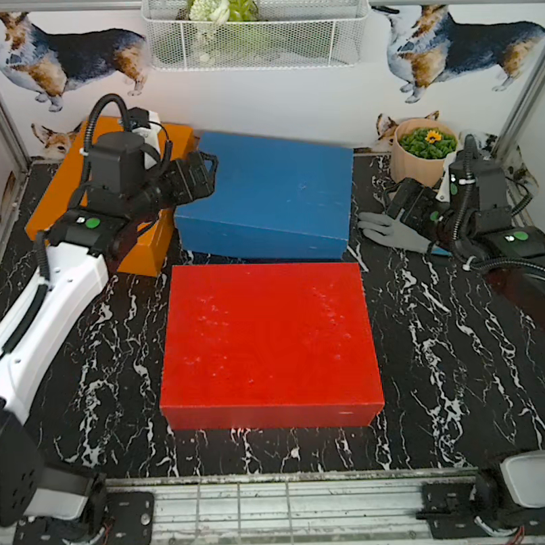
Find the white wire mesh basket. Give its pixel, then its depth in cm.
(190, 25), 85.4 cm
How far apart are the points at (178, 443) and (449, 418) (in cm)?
45.5
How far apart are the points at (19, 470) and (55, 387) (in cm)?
48.5
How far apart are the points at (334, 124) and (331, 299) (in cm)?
51.3
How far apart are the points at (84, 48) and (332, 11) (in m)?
0.51
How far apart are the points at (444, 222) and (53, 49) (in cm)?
83.2
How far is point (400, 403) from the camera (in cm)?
86.3
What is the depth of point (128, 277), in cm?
103.0
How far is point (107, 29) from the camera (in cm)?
101.7
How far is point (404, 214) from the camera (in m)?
0.75
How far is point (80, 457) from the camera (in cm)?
81.5
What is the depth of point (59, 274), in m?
0.52
